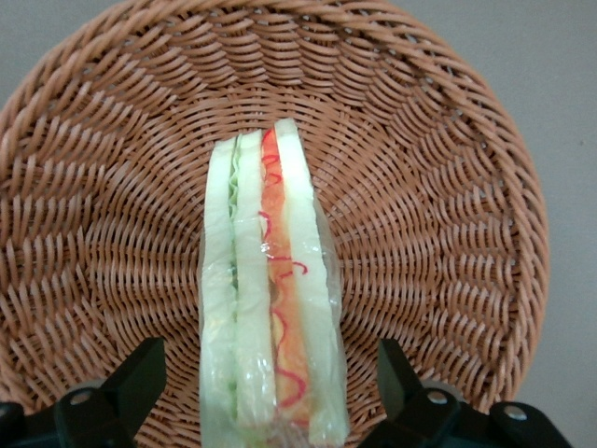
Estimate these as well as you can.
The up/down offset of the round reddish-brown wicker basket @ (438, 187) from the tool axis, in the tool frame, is 6.8 centimeters up.
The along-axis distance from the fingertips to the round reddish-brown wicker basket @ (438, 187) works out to 5.7 centimeters.
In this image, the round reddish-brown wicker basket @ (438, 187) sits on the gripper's right.
